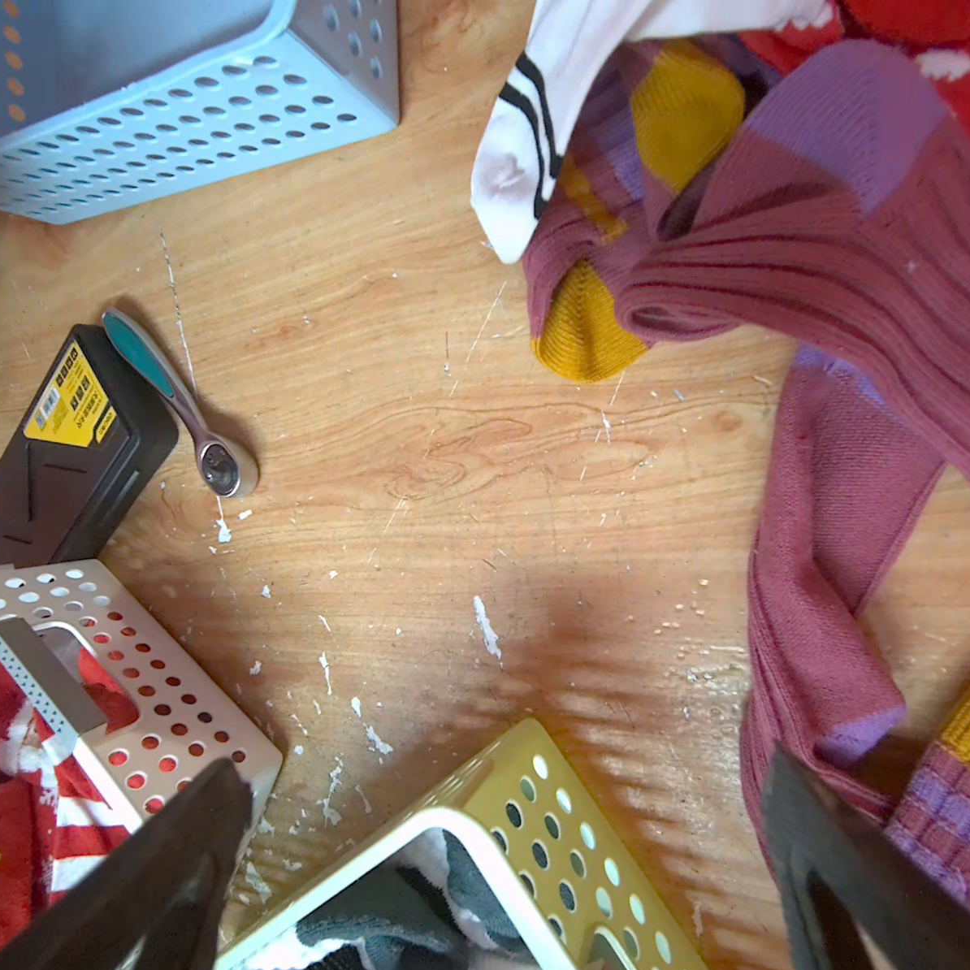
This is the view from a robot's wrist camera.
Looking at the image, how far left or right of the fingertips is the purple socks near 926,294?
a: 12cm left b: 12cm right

b

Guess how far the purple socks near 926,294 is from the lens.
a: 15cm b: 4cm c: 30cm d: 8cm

a

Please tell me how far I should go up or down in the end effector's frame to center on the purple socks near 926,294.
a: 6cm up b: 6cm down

a

